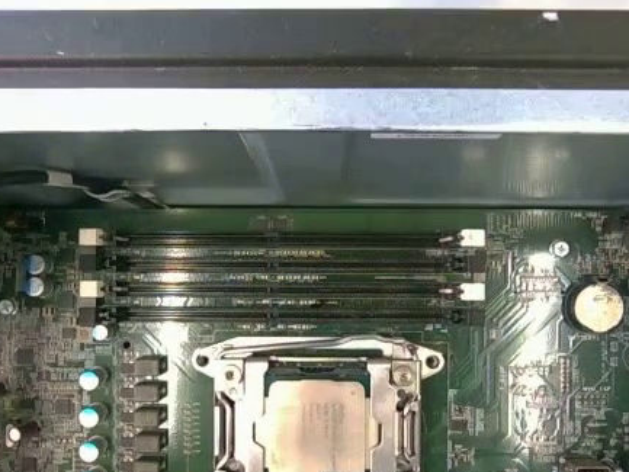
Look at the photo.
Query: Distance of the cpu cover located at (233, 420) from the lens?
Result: In this image, the depth of the cpu cover located at (233, 420) is roughly 22.7 cm.
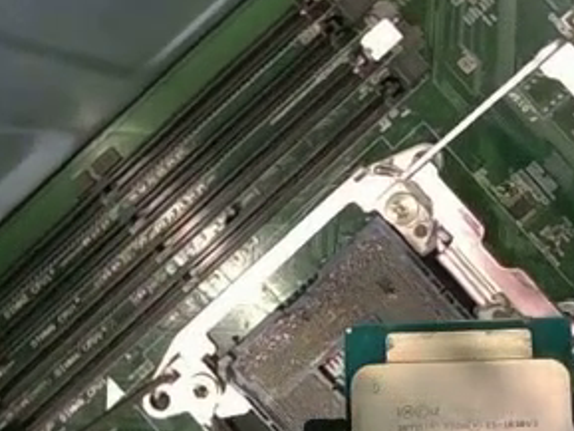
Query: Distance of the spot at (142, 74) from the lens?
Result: In this image, the depth of the spot at (142, 74) is roughly 20.7 cm.
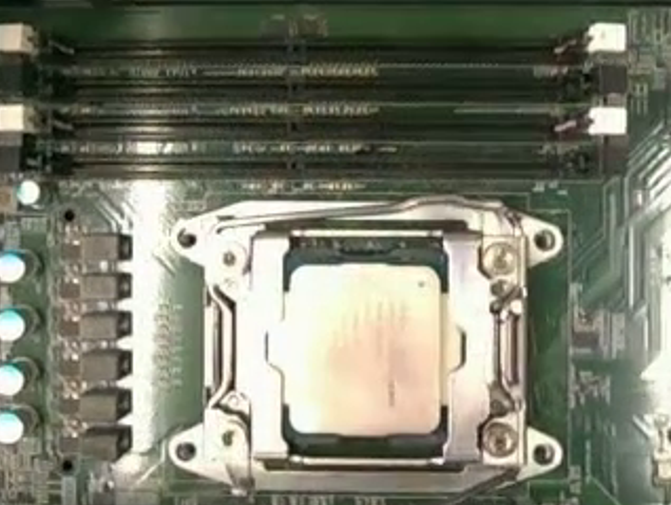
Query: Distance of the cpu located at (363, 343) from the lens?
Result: In this image, the depth of the cpu located at (363, 343) is roughly 21.3 cm.
